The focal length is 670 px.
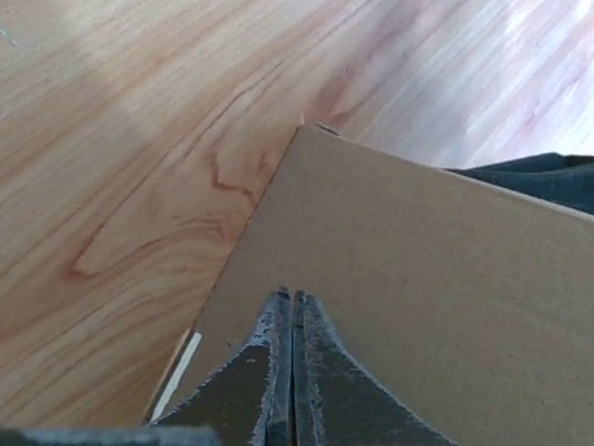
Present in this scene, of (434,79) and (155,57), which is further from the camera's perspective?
(434,79)

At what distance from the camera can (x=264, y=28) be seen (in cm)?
15.3

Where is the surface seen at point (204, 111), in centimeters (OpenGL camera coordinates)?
(-2.0, 2.5, -14.8)

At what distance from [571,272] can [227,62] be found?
8.4 cm

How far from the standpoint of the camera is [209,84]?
14.6cm

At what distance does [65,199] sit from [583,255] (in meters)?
0.099

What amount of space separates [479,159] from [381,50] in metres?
0.108

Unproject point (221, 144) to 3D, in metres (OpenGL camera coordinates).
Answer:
(-0.018, 0.018, -0.156)

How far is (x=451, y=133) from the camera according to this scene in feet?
0.833

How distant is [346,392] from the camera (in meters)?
0.089

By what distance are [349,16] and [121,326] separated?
0.322ft

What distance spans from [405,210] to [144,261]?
60 millimetres

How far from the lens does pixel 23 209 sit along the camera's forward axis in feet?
0.398

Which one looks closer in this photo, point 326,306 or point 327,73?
point 326,306

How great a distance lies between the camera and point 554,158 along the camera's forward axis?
0.759 feet

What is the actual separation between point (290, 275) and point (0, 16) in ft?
0.281

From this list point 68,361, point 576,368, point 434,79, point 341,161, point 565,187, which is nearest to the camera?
point 576,368

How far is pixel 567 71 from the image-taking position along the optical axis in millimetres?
334

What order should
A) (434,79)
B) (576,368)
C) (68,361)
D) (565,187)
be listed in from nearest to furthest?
(576,368), (68,361), (565,187), (434,79)

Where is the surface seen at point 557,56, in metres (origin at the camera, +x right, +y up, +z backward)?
(0.125, 0.080, -0.317)

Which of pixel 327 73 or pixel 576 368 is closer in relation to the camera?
pixel 576 368

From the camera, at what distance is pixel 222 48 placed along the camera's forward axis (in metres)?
0.145

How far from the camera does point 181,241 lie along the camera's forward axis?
0.518 ft
